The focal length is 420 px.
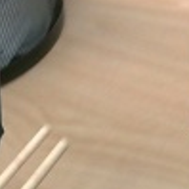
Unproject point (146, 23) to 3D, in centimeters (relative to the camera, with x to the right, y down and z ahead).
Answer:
(4.3, -6.1, 35.4)

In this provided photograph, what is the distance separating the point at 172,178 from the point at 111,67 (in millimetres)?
103

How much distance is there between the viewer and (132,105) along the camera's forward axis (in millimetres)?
292

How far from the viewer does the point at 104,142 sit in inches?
10.77

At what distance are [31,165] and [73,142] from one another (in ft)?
0.101

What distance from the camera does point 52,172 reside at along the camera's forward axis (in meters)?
0.262

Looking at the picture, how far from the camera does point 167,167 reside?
0.257 metres

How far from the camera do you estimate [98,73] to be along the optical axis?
1.045ft

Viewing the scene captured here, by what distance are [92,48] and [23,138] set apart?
3.90 inches

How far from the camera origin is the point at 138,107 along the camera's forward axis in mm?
290

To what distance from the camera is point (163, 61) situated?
31.9cm

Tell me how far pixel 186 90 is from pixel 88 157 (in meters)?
0.085

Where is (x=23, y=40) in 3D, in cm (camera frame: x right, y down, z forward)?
(-5.5, -4.1, 31.6)

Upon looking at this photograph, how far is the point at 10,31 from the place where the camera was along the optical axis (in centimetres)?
30.3

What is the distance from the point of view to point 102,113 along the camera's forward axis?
29.0 centimetres

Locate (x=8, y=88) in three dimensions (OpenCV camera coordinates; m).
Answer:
(-0.066, -0.005, 0.318)
